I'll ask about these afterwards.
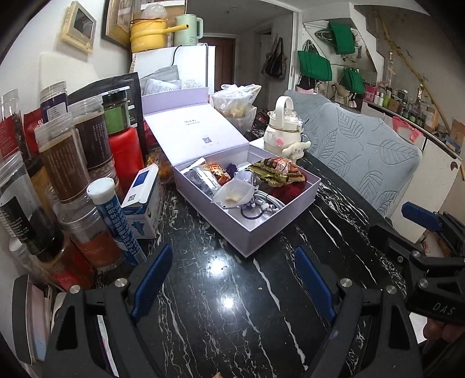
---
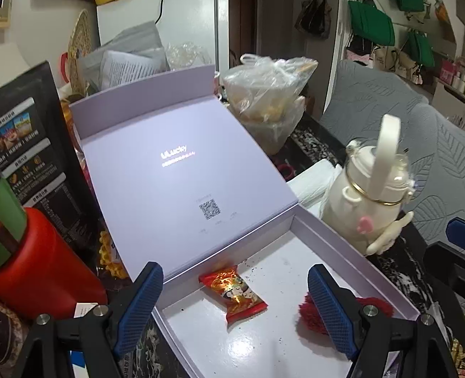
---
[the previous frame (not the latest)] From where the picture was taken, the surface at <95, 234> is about 180 mm away.
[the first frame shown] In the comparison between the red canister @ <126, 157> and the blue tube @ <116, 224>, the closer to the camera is the blue tube.
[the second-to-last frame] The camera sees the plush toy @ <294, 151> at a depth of 400 mm.
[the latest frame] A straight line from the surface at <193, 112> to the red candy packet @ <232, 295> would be 255 mm long.
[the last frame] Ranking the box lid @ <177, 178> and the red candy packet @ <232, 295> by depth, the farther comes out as the box lid.
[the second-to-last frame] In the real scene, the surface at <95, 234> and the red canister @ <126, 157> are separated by 160 mm, point to point.
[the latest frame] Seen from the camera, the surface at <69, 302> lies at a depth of 153 mm.
